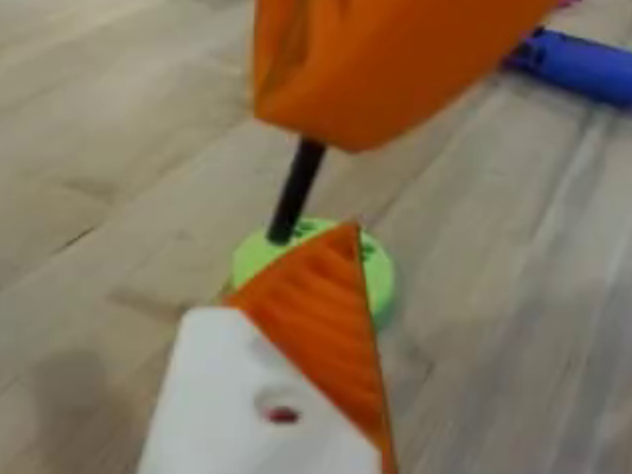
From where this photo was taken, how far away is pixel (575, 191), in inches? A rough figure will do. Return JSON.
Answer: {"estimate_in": 20}
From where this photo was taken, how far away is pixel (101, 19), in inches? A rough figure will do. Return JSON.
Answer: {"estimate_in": 26}
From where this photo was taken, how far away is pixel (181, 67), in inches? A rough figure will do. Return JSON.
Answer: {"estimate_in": 24}
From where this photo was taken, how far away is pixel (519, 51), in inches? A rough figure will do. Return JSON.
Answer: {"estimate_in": 25}
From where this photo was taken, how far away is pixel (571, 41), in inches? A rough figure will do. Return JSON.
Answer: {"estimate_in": 24}
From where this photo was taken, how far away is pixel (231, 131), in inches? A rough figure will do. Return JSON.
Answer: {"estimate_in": 21}
